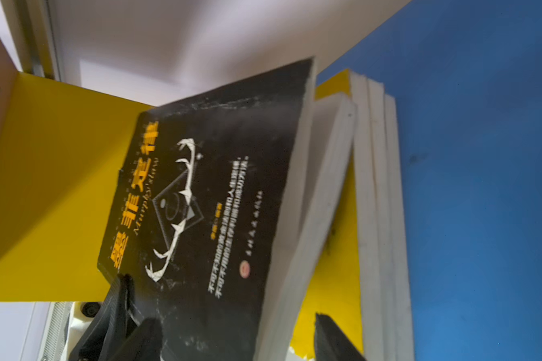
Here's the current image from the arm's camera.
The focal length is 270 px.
Ignoring left-right and up-down, how far ahead of the fingers along the approach axis is the black book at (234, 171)?
(A) 2.9 cm
(B) 6.1 cm
(C) 0.7 cm
(D) 1.4 cm
Answer: B
Compute the x-y correction (tool frame, no approach) needed to point the gripper at the black book.
(A) 0.2 cm right / 2.8 cm down
(B) 0.2 cm right / 2.8 cm up
Answer: B
Which way to the blue board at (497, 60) from the tool tip, left or right?
(A) left
(B) right
Answer: B
